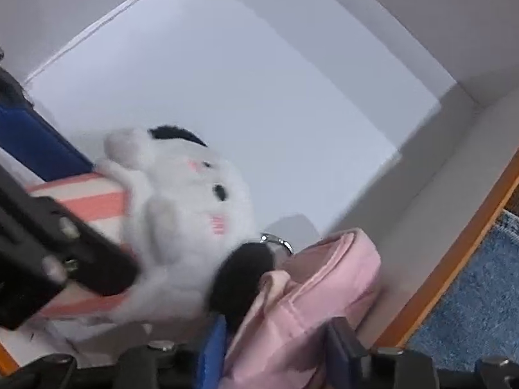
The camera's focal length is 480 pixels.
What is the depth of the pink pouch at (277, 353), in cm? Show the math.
Actual size ≈ 2.6 cm
Endpoints: (240, 326), (312, 379)
Size in pixels = √((312 − 240)² + (379 − 326)²) = 89 px
Distance from the camera = focal length × actual size / size in pixels = 480 × 2.6 / 89 = 14.0 cm
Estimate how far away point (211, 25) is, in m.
0.27
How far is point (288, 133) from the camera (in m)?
0.27
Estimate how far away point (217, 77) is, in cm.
26.3
